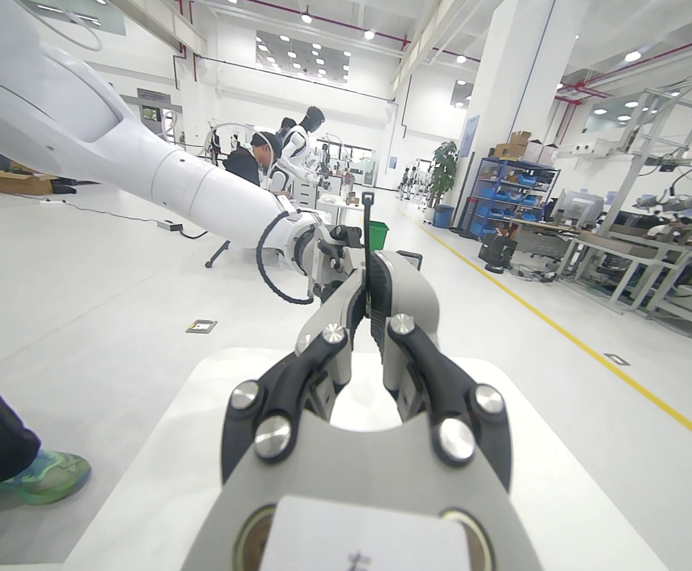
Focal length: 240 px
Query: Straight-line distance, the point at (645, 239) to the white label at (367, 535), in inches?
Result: 167.5 inches
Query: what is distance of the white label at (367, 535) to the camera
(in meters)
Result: 0.042 meters
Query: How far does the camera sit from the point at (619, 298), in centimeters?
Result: 296.8 centimeters
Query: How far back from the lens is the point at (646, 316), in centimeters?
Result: 268.7 centimeters
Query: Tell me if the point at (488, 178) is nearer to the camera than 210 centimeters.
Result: no
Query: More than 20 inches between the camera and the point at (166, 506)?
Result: no
